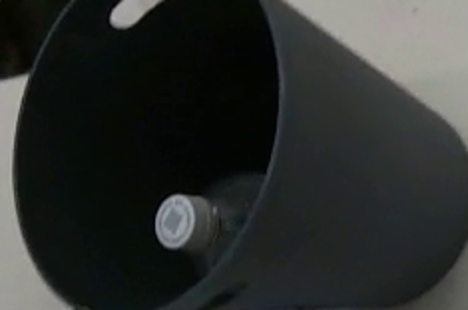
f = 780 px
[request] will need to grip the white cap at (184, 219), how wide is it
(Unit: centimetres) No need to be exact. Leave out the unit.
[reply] 3
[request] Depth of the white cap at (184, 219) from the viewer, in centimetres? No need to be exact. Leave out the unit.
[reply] 42
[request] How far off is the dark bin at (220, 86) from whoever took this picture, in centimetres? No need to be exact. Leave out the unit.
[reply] 51
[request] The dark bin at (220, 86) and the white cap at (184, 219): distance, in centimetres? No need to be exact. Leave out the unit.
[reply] 13
